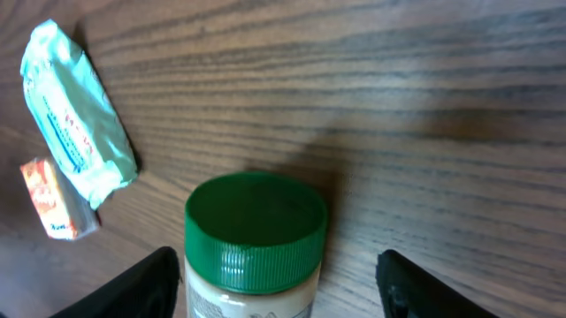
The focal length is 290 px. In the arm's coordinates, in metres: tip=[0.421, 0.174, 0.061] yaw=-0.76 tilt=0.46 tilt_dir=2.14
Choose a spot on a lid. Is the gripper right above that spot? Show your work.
Lid: at (234, 235)
Spot straight below the gripper: (291, 246)
Error right in the image ≈ -0.020 m
Error up in the image ≈ 0.003 m
Image right, in the arm's axes = (cos(yaw), sin(yaw)) = (cos(-0.76), sin(-0.76)) = (0.725, -0.689)
Image up, in the arm's axes = (-sin(yaw), cos(yaw)) = (0.689, 0.725)
Move = error right × image right + error up × image up = -0.020 × (0.725, -0.689) + 0.003 × (0.689, 0.725) = (-0.012, 0.016) m
New position = tip + move = (0.421, 0.174) + (-0.012, 0.016) = (0.409, 0.190) m
Distance to move = √((-0.012)² + 0.016²) = 0.02000 m
Lined up (within 0.02 m)? 0.02000 ≥ 0.02, so no
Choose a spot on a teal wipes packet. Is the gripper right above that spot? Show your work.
Teal wipes packet: at (69, 105)
Spot straight below the gripper: (291, 246)
Error right in the image ≈ -0.182 m
Error up in the image ≈ 0.036 m
Image right, in the arm's axes = (cos(yaw), sin(yaw)) = (cos(-0.76), sin(-0.76)) = (0.725, -0.689)
Image up, in the arm's axes = (-sin(yaw), cos(yaw)) = (0.689, 0.725)
Move = error right × image right + error up × image up = -0.182 × (0.725, -0.689) + 0.036 × (0.689, 0.725) = (-0.107, 0.151) m
New position = tip + move = (0.421, 0.174) + (-0.107, 0.151) = (0.314, 0.325) m
Distance to move = √((-0.107)² + 0.151²) = 0.185 m
Lined up (within 0.02 m)? 0.185 ≥ 0.02, so no
